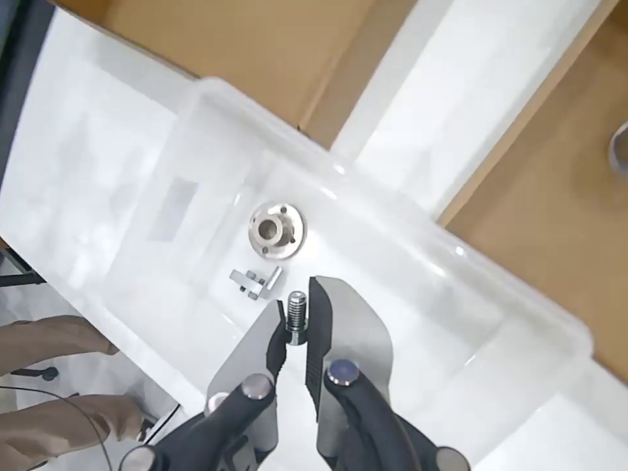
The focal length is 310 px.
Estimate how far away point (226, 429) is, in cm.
7.4
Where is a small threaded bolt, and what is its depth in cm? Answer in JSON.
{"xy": [296, 315], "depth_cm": 11.7}
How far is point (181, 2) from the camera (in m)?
0.306
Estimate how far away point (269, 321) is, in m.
0.112
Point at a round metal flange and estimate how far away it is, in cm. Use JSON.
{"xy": [278, 231], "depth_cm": 28.1}
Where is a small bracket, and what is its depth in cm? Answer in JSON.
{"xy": [255, 282], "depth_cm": 30.6}
